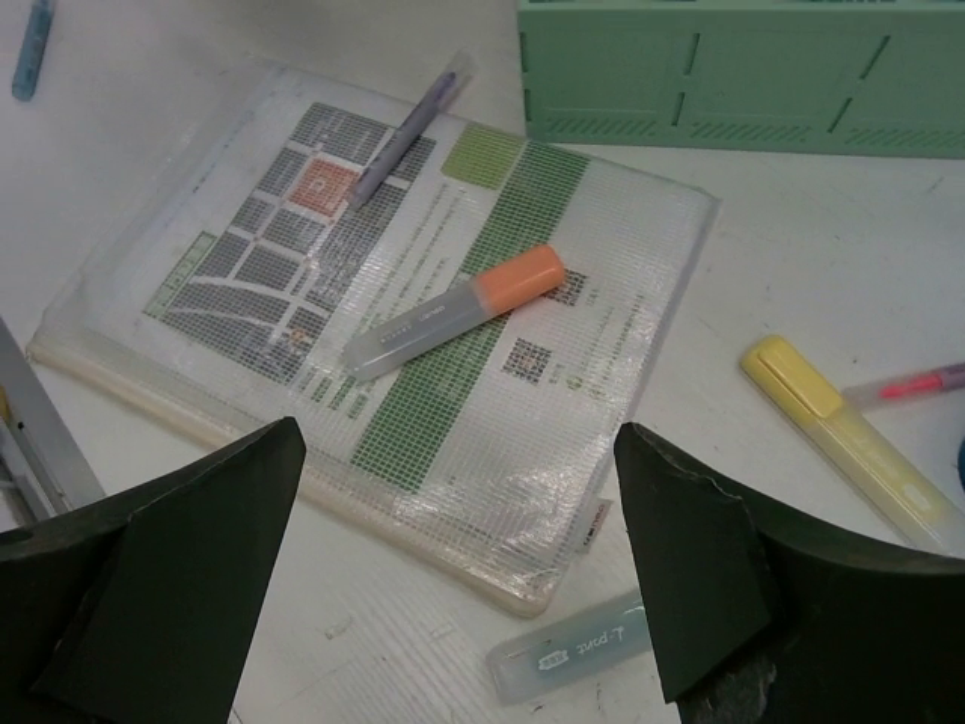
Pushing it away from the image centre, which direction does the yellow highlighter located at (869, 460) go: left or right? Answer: Right.
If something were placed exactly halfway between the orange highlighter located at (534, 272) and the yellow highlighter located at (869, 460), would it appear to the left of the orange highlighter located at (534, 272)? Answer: No.
